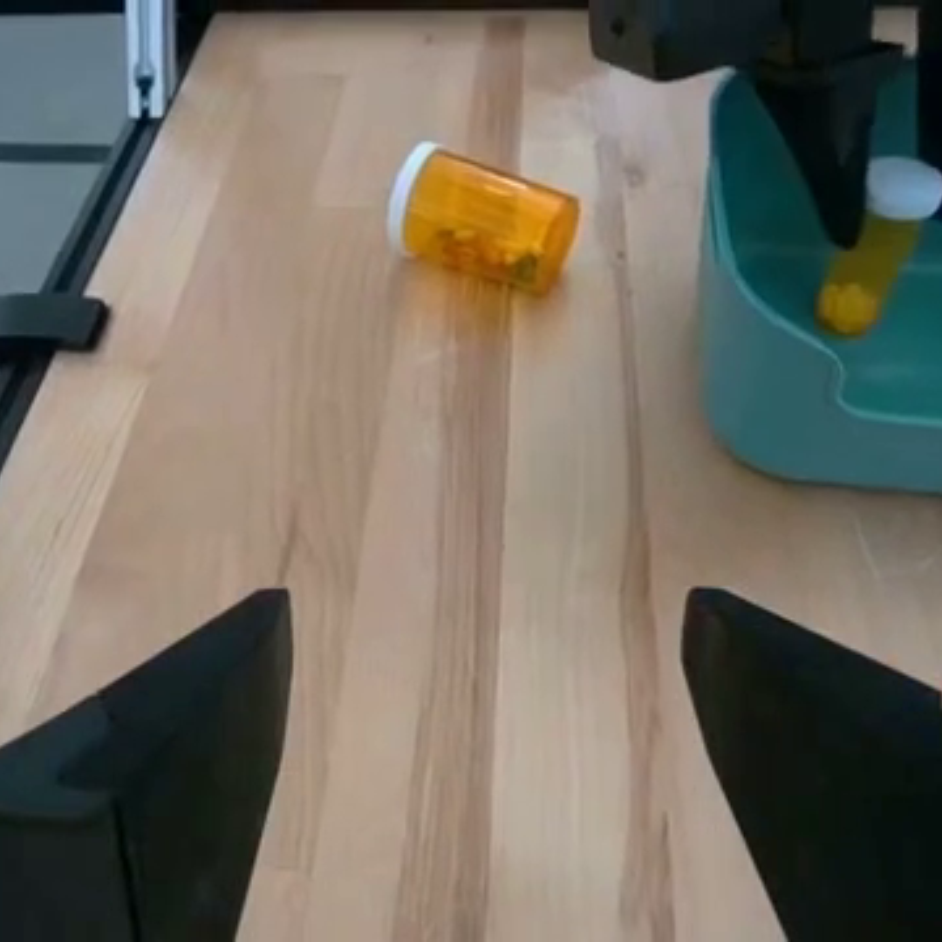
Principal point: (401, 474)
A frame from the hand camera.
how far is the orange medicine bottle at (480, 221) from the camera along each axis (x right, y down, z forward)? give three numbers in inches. [1.2, -3.9, 13.1]
